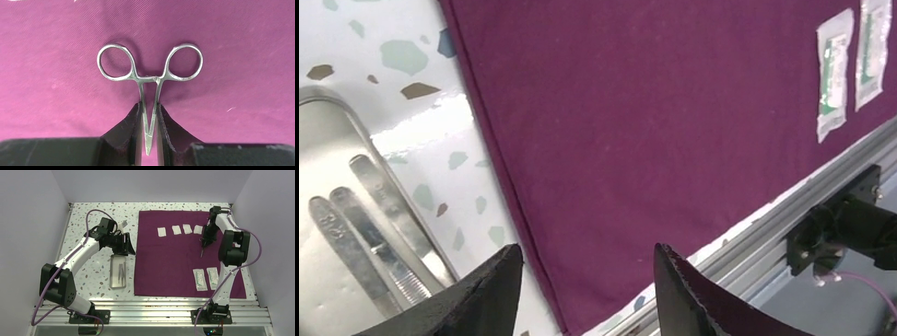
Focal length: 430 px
Operator: How far forward until the jaws are level with the shiny rectangular steel tray at pixel (299, 163), in inches?
Robot: 2.2 inches.
Operator: Camera view: the shiny rectangular steel tray at pixel (299, 163) left or right of the gripper?
Robot: Left.
